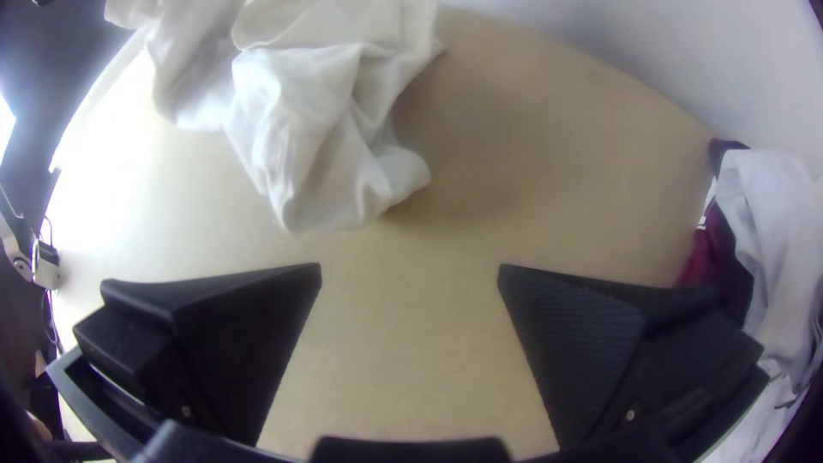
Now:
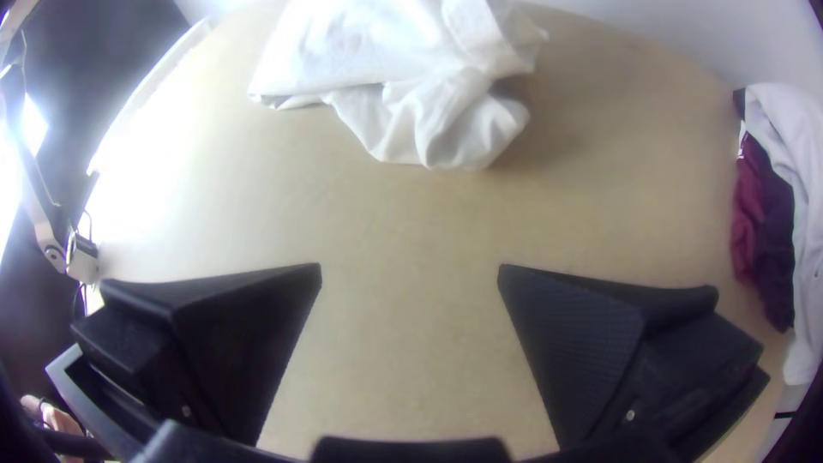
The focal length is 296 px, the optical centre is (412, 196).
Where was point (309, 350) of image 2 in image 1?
hidden
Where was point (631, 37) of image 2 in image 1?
[598, 65]
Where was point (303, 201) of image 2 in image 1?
[212, 251]
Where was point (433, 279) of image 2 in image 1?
[315, 349]
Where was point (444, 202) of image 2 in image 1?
[331, 273]
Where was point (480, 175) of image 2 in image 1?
[371, 246]
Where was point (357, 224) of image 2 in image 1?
hidden
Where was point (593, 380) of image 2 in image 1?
on the gripper
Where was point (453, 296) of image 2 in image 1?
[332, 367]
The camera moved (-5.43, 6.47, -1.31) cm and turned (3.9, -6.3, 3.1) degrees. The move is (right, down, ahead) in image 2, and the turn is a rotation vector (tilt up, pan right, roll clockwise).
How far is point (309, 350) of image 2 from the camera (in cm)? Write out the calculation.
Same point in image 1: hidden, so can't triangulate
Depth by eye ≈ 17.4 cm
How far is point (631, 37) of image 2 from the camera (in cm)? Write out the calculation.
Same point in image 1: (598, 65)
Lens distortion: too large to triangulate
Depth by eye ≈ 26.4 cm
